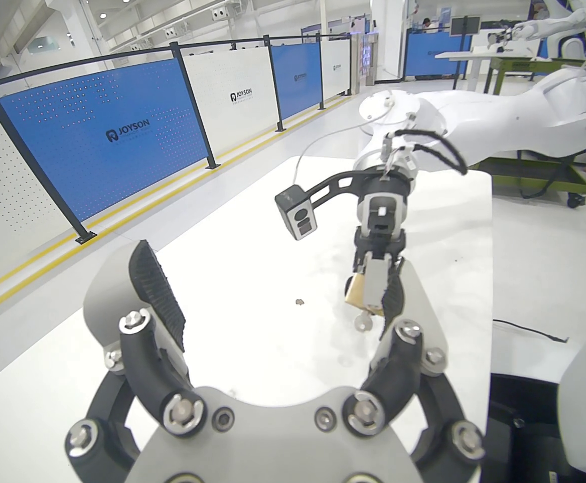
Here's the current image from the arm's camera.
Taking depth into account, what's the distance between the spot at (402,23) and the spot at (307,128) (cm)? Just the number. 268.1
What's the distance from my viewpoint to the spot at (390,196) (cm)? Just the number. 25.3
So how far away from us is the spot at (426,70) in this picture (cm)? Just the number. 439.0
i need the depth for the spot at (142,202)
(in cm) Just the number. 217.3
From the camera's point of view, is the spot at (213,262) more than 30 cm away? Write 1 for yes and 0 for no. 1
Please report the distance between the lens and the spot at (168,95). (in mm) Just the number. 2112
